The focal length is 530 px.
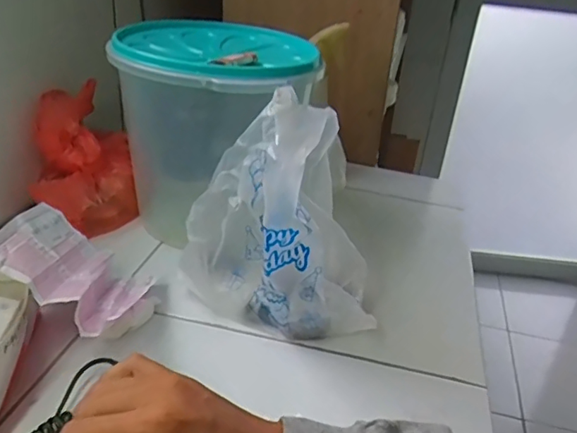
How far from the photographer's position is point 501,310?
6.148ft

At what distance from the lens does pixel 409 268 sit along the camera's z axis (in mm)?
1019

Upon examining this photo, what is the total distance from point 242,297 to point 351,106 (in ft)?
1.558

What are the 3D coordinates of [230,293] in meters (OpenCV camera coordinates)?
(-0.062, 0.082, 0.570)

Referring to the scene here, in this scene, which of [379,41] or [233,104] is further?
[379,41]

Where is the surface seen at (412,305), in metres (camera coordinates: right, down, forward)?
(0.250, 0.179, 1.065)

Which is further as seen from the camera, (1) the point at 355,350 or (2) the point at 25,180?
(2) the point at 25,180

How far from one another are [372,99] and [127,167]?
17.53 inches

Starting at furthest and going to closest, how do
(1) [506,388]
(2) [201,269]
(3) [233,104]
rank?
1. (1) [506,388]
2. (3) [233,104]
3. (2) [201,269]

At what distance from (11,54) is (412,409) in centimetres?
73.9

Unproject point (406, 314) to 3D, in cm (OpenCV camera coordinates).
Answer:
(24.2, 20.0, 108.2)

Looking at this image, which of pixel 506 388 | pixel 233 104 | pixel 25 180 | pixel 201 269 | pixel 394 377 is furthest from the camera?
pixel 506 388

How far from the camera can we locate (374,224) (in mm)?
977

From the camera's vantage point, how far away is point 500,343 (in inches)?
64.54

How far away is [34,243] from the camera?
512 mm

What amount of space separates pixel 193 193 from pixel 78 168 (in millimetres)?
145

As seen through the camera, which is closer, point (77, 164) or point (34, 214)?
point (34, 214)

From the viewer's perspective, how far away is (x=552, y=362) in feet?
5.296

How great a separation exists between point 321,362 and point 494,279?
1587mm

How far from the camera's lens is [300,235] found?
48.2 cm

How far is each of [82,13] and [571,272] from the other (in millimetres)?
1769

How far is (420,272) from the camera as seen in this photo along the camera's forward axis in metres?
1.017

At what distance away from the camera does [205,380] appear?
1.763ft
